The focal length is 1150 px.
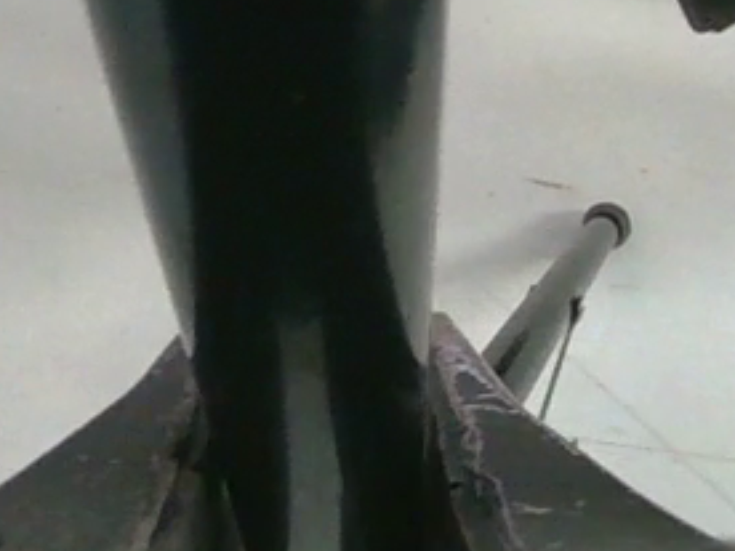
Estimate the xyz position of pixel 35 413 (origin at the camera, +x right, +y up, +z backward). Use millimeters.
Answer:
(-122, -51, -424)

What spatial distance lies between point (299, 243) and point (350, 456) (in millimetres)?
26

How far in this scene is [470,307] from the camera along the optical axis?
446 millimetres

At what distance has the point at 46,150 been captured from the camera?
1.607 ft

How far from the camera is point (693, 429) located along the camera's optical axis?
16.45 inches

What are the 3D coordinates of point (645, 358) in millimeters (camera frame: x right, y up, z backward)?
(104, -30, -434)

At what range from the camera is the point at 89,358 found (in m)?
0.44

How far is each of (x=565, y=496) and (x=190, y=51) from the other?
0.153 feet

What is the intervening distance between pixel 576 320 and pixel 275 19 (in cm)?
39.2

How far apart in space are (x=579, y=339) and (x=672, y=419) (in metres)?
0.04

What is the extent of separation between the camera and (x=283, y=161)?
63 mm

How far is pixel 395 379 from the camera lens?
85mm

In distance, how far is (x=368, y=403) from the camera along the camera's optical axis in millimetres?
85

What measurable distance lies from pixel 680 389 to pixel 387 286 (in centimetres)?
37.1

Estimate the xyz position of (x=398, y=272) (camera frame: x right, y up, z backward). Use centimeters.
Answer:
(0.2, 0.0, -7.5)

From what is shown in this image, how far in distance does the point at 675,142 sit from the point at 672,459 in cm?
14.6

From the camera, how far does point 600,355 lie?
43.4 centimetres

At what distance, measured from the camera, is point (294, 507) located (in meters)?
0.10
